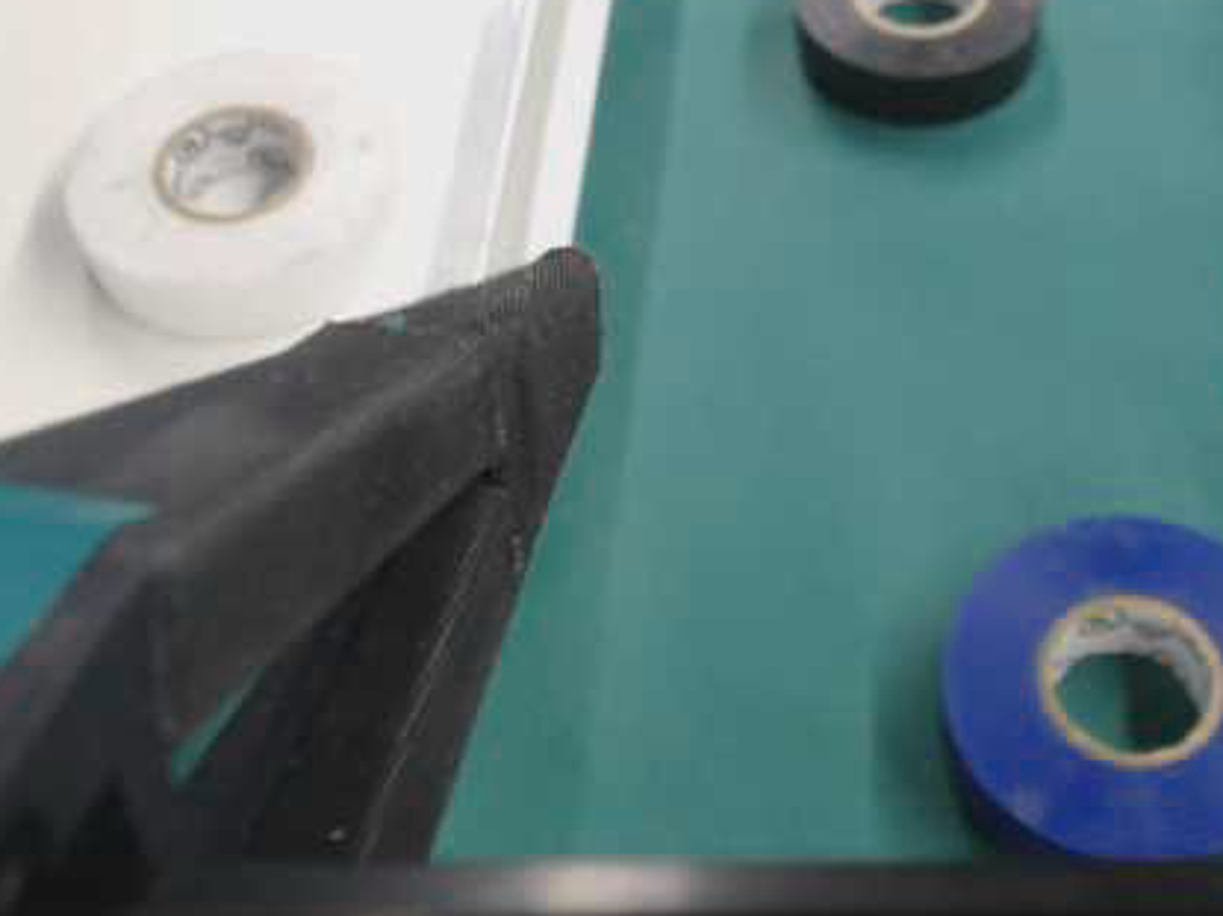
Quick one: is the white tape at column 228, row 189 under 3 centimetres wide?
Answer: No.
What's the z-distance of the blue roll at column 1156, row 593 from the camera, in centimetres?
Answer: 38.2 centimetres.
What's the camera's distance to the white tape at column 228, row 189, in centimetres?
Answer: 45.1 centimetres.
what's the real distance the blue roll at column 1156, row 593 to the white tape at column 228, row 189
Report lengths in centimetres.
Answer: 24.0 centimetres.
